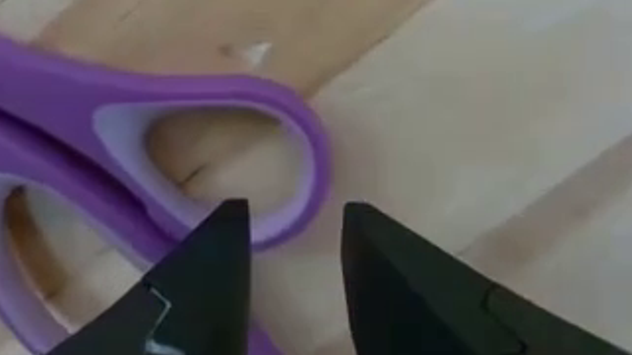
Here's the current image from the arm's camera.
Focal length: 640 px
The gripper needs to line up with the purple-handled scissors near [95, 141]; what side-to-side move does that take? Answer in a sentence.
To be in line with the purple-handled scissors near [95, 141], the fingertips should slide 4.0 centimeters left.
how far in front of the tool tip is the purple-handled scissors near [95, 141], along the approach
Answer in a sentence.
The approach-axis offset between the TCP and the purple-handled scissors near [95, 141] is 2.5 centimeters.
